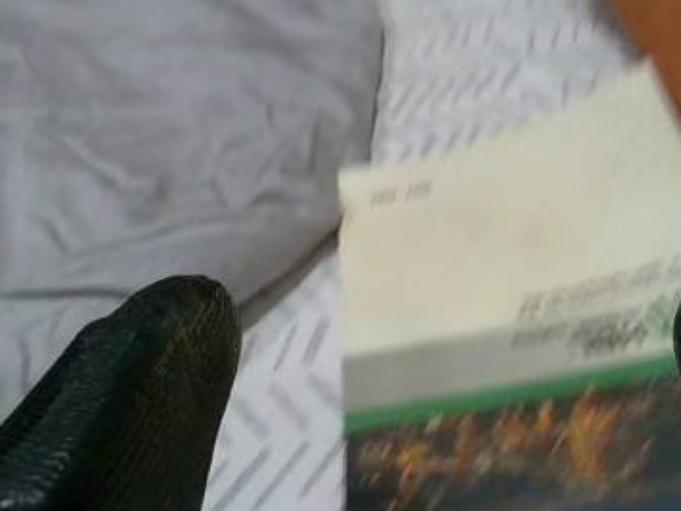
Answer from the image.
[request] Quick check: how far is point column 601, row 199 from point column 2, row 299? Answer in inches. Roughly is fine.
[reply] 12 in
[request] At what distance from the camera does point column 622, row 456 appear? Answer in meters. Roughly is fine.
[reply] 0.31 m
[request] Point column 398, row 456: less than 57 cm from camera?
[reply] Yes
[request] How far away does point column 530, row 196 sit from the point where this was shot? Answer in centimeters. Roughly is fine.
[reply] 42 cm
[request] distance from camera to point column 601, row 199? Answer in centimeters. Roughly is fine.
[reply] 40 cm
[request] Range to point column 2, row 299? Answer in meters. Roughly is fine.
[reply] 0.41 m
